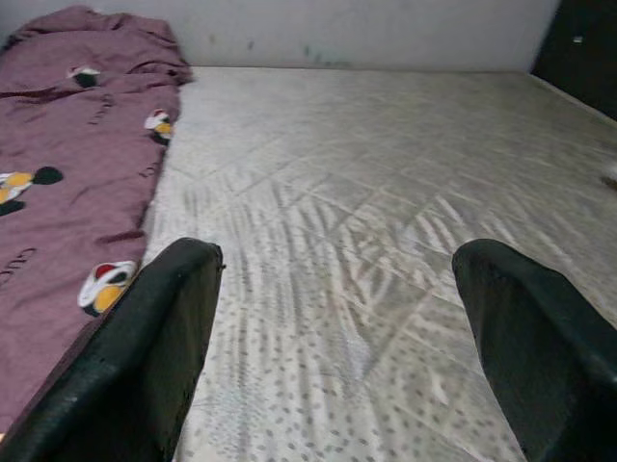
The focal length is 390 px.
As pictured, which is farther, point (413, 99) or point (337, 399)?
point (413, 99)

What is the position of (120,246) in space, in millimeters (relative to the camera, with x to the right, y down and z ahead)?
(-281, 29, 580)

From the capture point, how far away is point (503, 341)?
3.22 inches

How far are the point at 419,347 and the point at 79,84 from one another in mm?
956

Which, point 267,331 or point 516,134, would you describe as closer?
point 267,331

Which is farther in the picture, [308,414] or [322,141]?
[322,141]

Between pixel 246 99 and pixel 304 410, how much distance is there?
0.85 meters

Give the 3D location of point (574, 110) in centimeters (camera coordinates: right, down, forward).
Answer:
(81.2, -36.0, 120.0)

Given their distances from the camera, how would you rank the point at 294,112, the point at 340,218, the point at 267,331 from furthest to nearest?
the point at 294,112 > the point at 340,218 > the point at 267,331

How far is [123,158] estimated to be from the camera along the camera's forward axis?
75.6 centimetres

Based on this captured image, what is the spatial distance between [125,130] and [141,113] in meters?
0.08

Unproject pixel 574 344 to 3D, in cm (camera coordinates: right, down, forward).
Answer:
(4.2, 1.8, 6.2)

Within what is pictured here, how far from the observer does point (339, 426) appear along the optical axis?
422mm

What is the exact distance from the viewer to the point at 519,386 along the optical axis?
76 mm

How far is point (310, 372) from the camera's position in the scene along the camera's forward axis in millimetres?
470

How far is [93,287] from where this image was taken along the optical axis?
1.688ft

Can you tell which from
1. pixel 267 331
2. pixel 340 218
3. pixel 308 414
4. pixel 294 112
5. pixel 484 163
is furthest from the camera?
pixel 294 112

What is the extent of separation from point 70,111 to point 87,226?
420 mm

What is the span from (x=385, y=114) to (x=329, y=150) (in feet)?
0.90

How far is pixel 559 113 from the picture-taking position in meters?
1.17

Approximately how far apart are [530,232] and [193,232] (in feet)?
1.95

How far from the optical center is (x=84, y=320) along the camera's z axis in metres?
0.48

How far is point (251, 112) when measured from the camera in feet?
3.30
